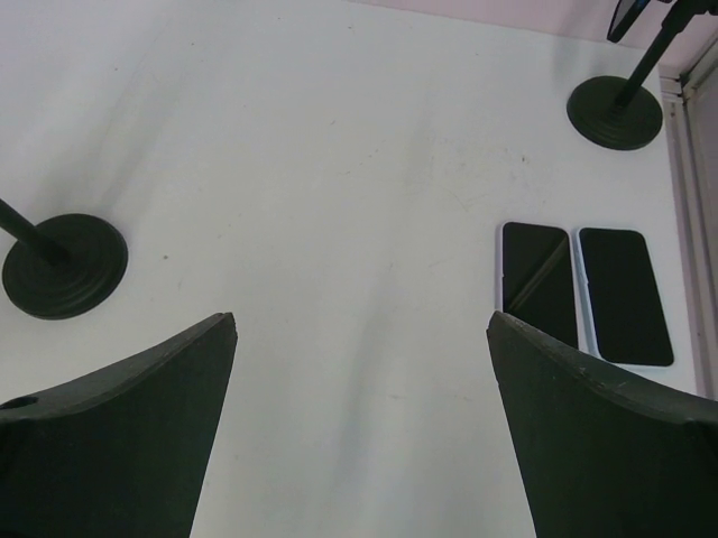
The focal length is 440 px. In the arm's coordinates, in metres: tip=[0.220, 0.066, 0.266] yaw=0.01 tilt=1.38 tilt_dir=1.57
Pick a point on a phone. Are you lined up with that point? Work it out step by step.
Phone: pixel (626, 330)
Going straight down, the gripper lands at: (361, 432)
Offset right in the picture ≈ 0.250 m
Offset up in the picture ≈ 0.089 m
Picture right, in the arm's axes = (cos(yaw), sin(yaw)) = (cos(0.01), sin(0.01)) = (1.000, 0.010)
Picture up, in the arm's axes = (-sin(yaw), cos(yaw)) = (-0.010, 1.000)
Move = offset right × picture right + offset up × picture up = 0.250 × (1.000, 0.010) + 0.089 × (-0.010, 1.000) = (0.249, 0.091) m
New position = tip + move = (0.220, 0.066) + (0.249, 0.091) = (0.469, 0.157) m
Length of the move = √(0.249² + 0.091²) = 0.265 m
Lined up (within 0.02 m)? 0.265 ≥ 0.02, so no
